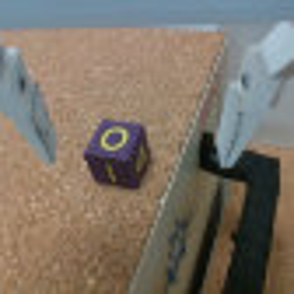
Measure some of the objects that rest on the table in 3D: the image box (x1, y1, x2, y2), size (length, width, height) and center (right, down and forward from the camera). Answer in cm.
1. purple cube: [84, 119, 150, 189], [3.7, 3.6, 3.5], [-2.0, 0.6, 27.2] cm

